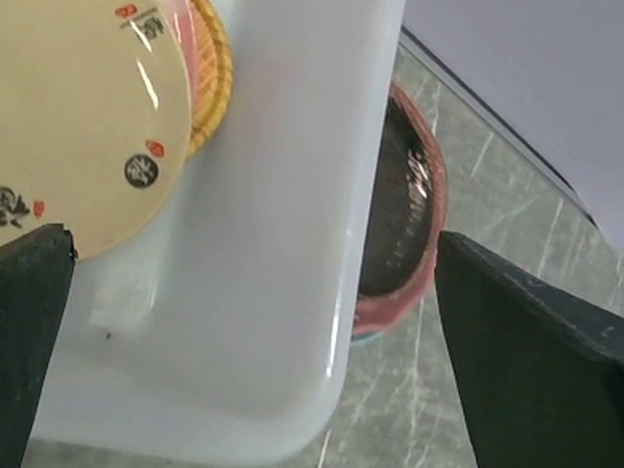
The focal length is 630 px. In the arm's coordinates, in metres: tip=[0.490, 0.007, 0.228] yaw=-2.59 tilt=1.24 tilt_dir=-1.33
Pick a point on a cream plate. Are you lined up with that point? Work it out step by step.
Cream plate: at (20, 71)
Going straight down, the gripper lands at: (12, 274)
Offset right in the picture: about -0.008 m
Offset up in the picture: about 0.090 m
Picture right, in the arm's axes = (cos(yaw), sin(yaw)) = (cos(-2.59), sin(-2.59)) = (-0.852, -0.524)
Picture up, in the arm's axes = (-sin(yaw), cos(yaw)) = (0.524, -0.852)
Move = offset right * picture right + offset up * picture up = -0.008 * (-0.852, -0.524) + 0.090 * (0.524, -0.852) = (0.054, -0.072) m
Goal = tip + move = (0.490, 0.007) + (0.054, -0.072) = (0.544, -0.065) m
Length of the move = sqrt(0.054^2 + (-0.072)^2) = 0.090 m
Lined up (within 0.02 m)? 0.090 >= 0.02, so no
